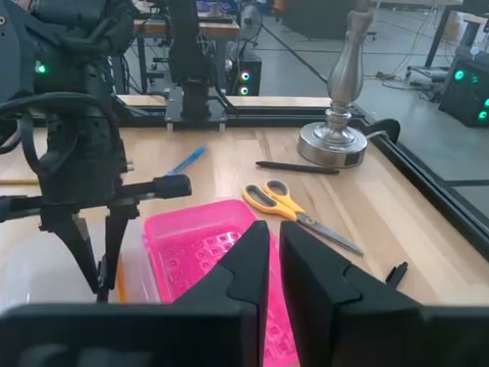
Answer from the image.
* **hand lateral shift for the black pen @ 395,274:** 17 cm right
* **approach-axis distance from fingertips to the black pen @ 395,274:** 23 cm
* **Gripper-view vertical move to the black pen @ 395,274:** down
